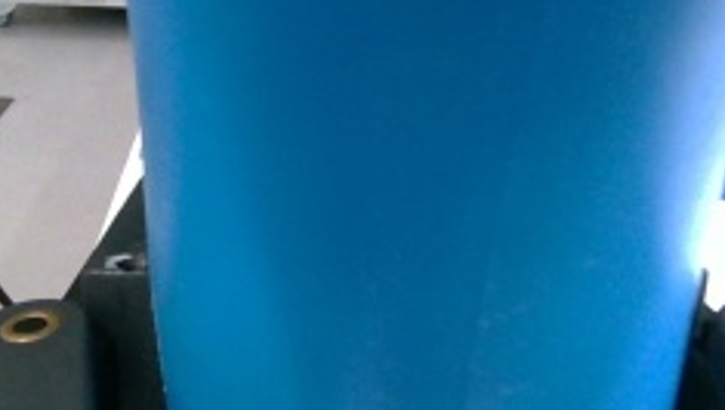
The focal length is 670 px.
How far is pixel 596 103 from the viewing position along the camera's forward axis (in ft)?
0.152

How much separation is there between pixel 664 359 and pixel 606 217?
24mm

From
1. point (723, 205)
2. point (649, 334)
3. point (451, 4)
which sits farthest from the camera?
point (723, 205)

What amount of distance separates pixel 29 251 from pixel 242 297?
1.269 metres

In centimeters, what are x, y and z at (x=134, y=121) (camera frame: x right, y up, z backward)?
(-53.7, 19.6, -152.6)

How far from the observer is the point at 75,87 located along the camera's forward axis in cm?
163.7

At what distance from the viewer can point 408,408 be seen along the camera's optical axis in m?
0.059

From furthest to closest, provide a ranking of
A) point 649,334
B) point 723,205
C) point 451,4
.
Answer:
point 723,205
point 649,334
point 451,4

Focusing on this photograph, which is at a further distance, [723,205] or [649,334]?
[723,205]

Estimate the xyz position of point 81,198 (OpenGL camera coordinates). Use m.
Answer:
(-0.564, 0.012, -1.301)

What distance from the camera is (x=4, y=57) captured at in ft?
5.716

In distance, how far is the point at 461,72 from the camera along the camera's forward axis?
0.044m

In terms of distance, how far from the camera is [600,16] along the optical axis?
1.69 inches

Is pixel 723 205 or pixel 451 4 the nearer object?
pixel 451 4

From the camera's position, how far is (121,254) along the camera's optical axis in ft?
0.283

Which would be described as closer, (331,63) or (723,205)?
(331,63)

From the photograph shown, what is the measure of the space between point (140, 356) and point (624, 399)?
5.3 cm

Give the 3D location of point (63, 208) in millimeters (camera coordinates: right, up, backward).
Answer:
(-591, -7, -1275)

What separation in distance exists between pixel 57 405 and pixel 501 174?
0.045m

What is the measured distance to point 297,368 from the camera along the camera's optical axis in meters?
0.058

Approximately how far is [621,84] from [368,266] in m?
0.022

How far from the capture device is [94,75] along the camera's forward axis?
168.9 centimetres

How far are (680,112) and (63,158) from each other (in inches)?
59.57
